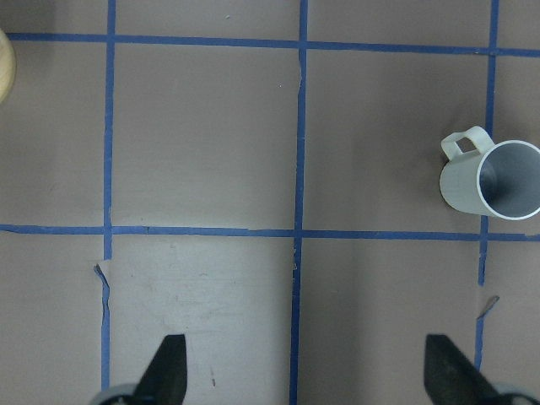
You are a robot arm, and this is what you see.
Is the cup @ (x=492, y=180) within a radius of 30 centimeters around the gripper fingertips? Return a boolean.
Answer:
False
